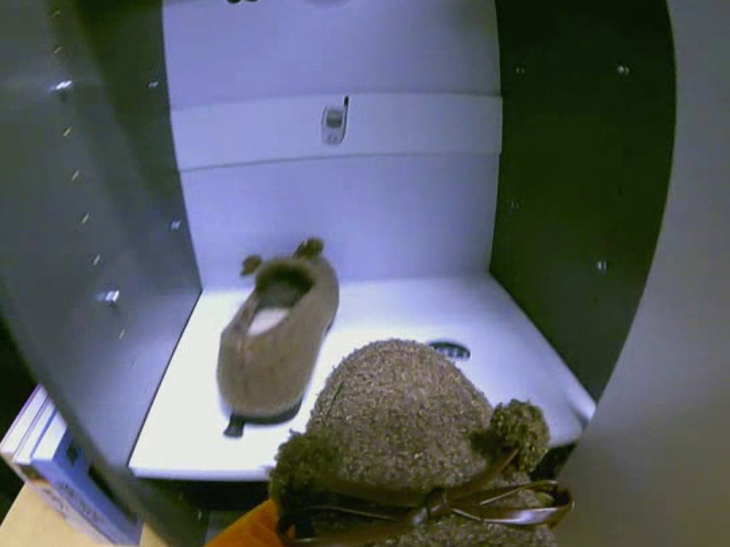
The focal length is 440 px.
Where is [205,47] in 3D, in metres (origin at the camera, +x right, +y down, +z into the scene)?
(-0.151, -0.260, 0.362)

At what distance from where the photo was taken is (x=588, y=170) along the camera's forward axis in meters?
0.287

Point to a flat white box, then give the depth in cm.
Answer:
(67, 475), 31.5 cm

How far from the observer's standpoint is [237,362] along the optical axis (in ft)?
0.862

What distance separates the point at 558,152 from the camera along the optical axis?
32.7 centimetres

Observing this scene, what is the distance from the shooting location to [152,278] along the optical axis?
33.5 cm

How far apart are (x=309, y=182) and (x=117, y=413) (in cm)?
31.7

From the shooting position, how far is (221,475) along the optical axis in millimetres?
246

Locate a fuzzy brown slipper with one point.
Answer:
[403,436]

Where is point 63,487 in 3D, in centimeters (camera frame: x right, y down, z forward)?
(-30.6, 24.7, 32.1)

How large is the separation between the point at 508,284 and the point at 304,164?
26.0 centimetres

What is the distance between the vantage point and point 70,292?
207mm

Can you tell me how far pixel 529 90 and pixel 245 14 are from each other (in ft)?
0.922

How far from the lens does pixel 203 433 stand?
274 millimetres

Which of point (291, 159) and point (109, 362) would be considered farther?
point (291, 159)

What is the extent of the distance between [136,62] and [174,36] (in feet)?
0.282

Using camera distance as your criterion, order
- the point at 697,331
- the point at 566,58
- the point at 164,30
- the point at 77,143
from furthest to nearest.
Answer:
the point at 164,30 → the point at 566,58 → the point at 77,143 → the point at 697,331

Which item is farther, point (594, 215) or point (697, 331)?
point (594, 215)

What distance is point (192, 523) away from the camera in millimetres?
311
